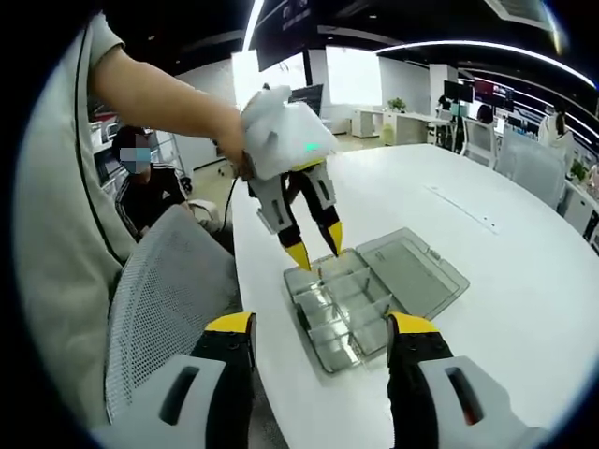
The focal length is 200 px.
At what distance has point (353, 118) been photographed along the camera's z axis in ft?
14.441

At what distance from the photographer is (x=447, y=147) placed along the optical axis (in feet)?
10.844

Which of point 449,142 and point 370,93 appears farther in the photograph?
point 370,93

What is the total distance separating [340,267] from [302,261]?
0.331 ft

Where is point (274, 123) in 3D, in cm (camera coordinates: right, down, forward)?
(-2.9, -7.6, 12.8)

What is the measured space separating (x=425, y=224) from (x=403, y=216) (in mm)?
56

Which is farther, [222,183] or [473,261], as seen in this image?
[222,183]

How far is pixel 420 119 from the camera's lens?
2.967 metres

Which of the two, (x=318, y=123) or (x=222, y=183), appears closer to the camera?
(x=318, y=123)

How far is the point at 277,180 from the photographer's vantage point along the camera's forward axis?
19.9cm

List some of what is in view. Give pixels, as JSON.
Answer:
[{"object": "box", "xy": [351, 309]}]

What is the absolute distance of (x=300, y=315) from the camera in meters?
0.226

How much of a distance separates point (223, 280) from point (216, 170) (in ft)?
13.421

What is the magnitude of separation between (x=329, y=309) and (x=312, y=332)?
0.077 meters

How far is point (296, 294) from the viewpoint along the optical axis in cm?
29.8

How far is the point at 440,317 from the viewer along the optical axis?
0.743 feet

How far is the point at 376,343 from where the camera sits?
216mm

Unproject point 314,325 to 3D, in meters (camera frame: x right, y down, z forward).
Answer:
(0.000, 0.137, 0.249)
